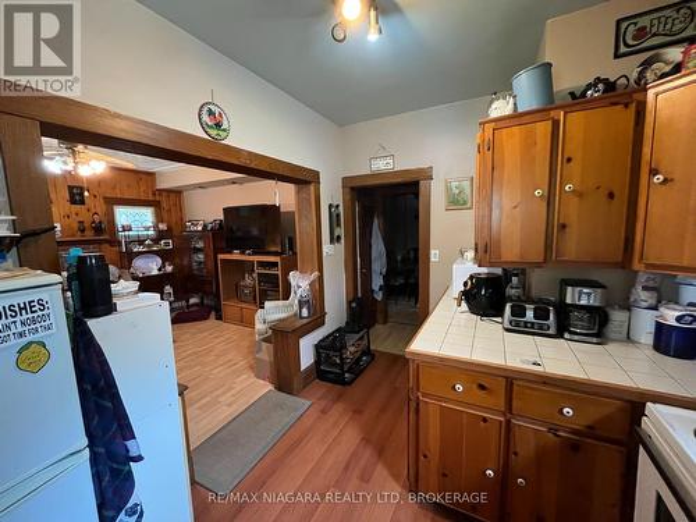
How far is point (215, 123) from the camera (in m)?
1.73
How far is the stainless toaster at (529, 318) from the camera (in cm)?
151.6
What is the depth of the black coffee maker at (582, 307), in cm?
141.1
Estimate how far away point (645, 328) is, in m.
1.35
